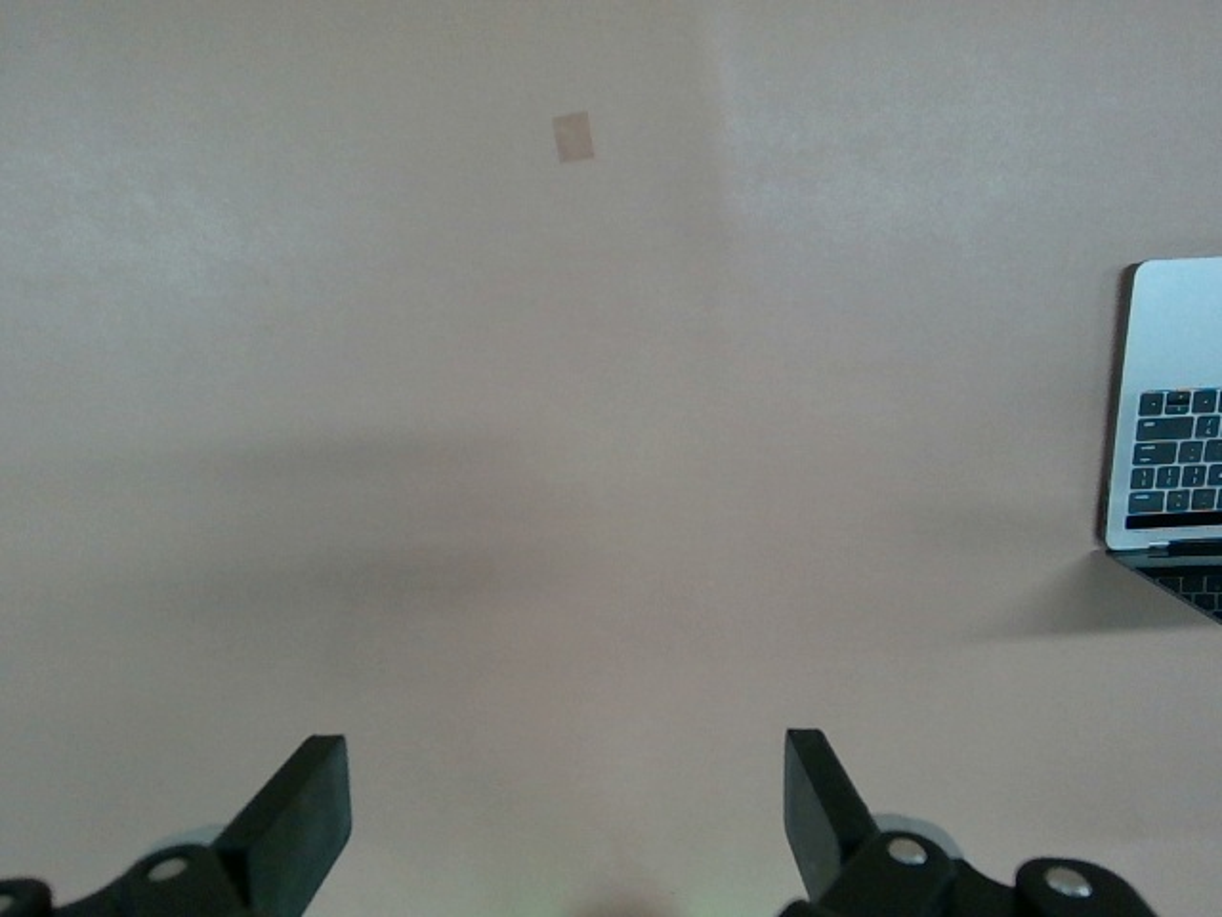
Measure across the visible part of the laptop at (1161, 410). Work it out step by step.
Real span ≈ 22.4 cm
Opposite edges: (1161, 260), (1161, 587)
Apparent span = 587 - 260 = 327 px
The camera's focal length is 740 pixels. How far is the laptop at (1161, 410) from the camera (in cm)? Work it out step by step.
Distance = focal length * real span / apparent span = 740 * 22.4 / 327 = 50.7 cm
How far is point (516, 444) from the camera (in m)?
0.535
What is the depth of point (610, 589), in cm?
56.2
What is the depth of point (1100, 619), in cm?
56.8
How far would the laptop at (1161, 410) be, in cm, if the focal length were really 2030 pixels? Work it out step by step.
Distance = focal length * real span / apparent span = 2030 * 22.4 / 327 = 139.1 cm
